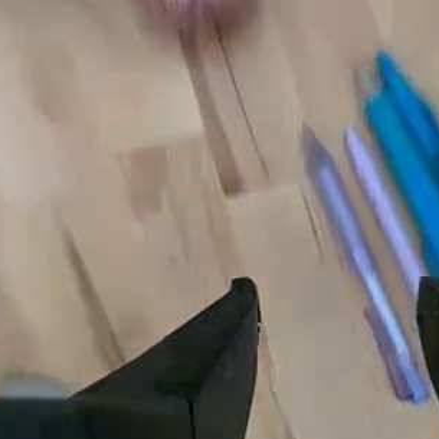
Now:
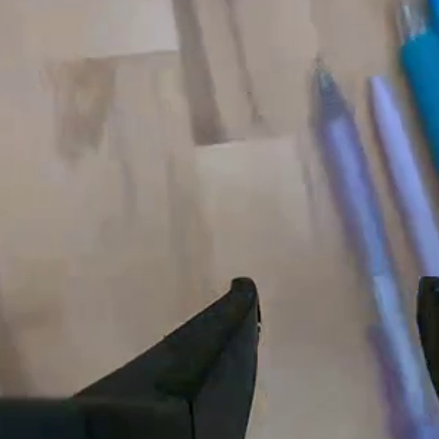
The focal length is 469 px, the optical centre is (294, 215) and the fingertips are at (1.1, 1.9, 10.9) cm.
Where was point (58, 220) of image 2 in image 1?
[139, 261]
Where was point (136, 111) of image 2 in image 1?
[182, 179]
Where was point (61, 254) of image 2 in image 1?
[143, 283]
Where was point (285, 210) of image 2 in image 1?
[294, 235]
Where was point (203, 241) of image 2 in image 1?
[239, 264]
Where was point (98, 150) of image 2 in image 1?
[160, 210]
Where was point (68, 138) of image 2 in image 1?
[138, 204]
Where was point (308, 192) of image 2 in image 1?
[310, 221]
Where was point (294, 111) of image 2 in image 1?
[293, 163]
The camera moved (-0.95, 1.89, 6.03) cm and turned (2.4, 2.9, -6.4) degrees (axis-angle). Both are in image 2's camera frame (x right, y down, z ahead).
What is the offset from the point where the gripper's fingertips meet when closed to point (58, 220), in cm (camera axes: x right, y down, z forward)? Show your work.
In image 1: (139, 261)
Lens distortion: small
Without the rotation = (139, 261) rotated by (-2.4, -2.9, 6.4) degrees = (106, 263)
Parallax in x = 106 - 58 = 48 px
Pixels from centre = 106 - 294 = -188 px
Depth = (focal length × move right - pixels from centre × move ahead) / parallax = (469 × (-0.95) - (-188) × 6.03) / 48 = (-445.55 - (-1133.64)) / 48 = 688.09 / 48 = 14.3 cm
Right of the camera = (x - centre x) × depth / focal length = (58 - 294) × 14.3 / 469 = -7.2 cm
Down from the camera = (y - centre y) × depth / focal length = (220 - 215) × 14.3 / 469 = 0.2 cm
From the fingertips = (right, down, depth) - fingertips = (-7.2, 0.2, 14.3) - (1.1, 1.9, 10.9) = (-8.3, -1.7, 3.4) cm
Between the fingers? no
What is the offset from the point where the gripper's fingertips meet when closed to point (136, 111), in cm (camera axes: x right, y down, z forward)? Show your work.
In image 1: (182, 179)
Lens distortion: small
Without the rotation = (182, 179) rotated by (-2.4, -2.9, 6.4) degrees = (161, 185)
Parallax in y = 185 - 111 = 74 px
Pixels from centre = 185 - 215 = -30 px
Depth = (focal length × move down - pixels from centre × move ahead) / parallax = (469 × 1.89 - (-30) × 6.03) / 74 = (886.41 - (-180.9)) / 74 = 1067.31 / 74 = 14.4 cm
Right of the camera = (x - centre x) × depth / focal length = (136 - 294) × 14.4 / 469 = -4.9 cm
Down from the camera = (y - centre y) × depth / focal length = (111 - 215) × 14.4 / 469 = -3.2 cm
From the fingertips = (right, down, depth) - fingertips = (-4.9, -3.2, 14.4) - (1.1, 1.9, 10.9) = (-6.0, -5.1, 3.5) cm
Between the fingers? no
